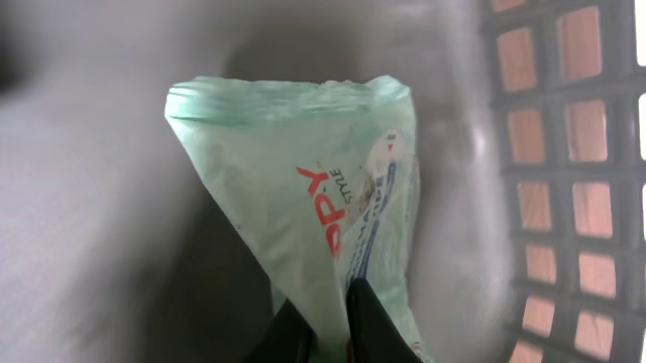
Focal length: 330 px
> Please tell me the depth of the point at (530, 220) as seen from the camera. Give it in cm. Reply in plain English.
Around 16.6 cm.
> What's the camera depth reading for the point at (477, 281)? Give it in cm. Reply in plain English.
Its depth is about 17.4 cm.
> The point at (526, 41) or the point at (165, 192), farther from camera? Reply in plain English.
That would be the point at (526, 41).
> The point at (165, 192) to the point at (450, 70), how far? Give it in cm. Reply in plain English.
My estimate is 13.6 cm.
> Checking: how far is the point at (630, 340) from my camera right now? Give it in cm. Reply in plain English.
Maybe 14.5 cm.
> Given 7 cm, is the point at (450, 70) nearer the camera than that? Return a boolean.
false
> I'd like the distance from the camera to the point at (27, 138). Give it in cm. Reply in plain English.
That's 7.5 cm.
